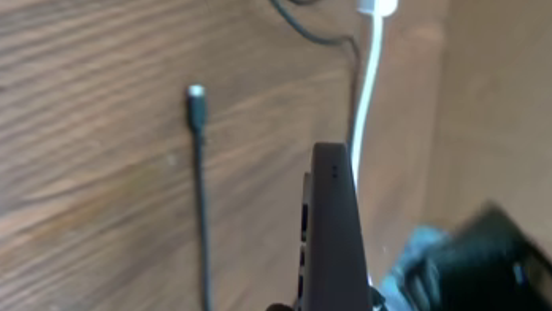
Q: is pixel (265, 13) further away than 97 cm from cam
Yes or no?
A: no
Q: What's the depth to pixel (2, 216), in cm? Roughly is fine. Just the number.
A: 24
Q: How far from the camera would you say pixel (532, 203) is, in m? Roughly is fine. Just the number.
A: 0.95
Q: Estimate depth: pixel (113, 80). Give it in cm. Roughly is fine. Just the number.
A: 28
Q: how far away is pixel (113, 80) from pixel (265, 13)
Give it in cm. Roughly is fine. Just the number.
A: 15
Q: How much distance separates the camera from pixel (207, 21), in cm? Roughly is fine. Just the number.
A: 34
